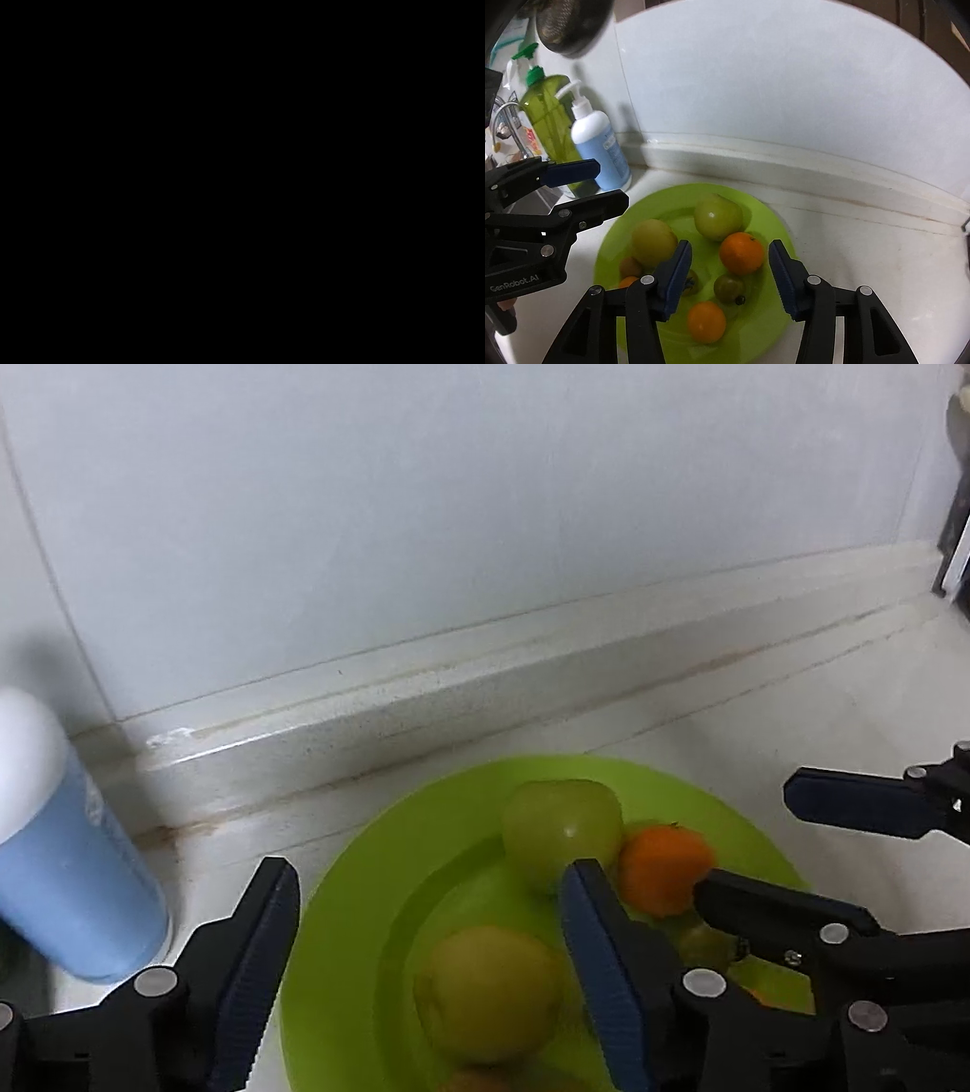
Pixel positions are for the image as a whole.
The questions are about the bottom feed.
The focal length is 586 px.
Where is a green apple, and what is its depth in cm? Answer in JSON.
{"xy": [561, 832], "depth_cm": 20.9}
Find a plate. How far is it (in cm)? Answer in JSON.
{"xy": [361, 933], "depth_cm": 21.4}
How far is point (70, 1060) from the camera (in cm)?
6.3
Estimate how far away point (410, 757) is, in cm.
29.5
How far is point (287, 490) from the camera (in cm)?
19.8
